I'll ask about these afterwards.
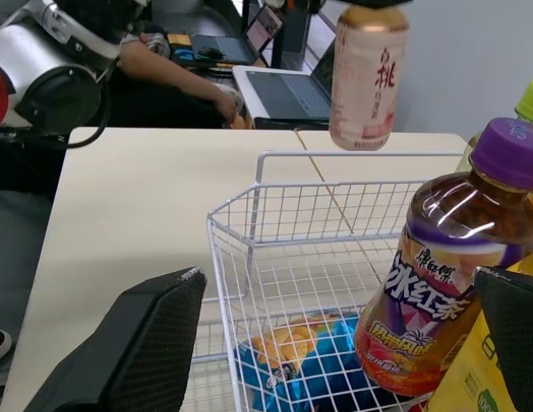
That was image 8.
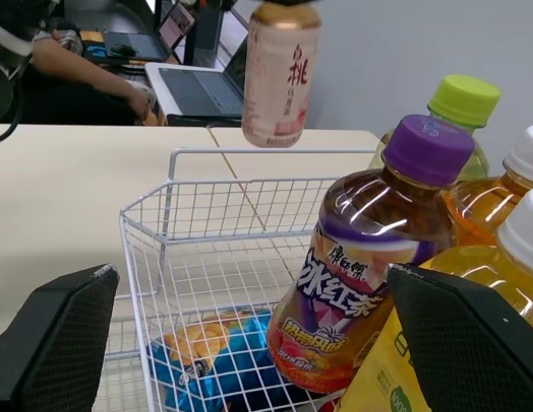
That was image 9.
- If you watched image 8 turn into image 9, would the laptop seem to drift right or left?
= left
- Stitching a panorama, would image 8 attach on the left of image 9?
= yes
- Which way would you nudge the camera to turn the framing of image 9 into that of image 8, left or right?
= left
